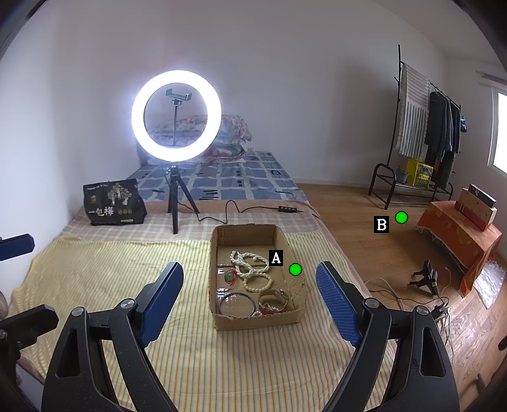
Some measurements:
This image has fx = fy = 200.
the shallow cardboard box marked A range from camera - 38.8 cm
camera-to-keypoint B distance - 139.5 cm
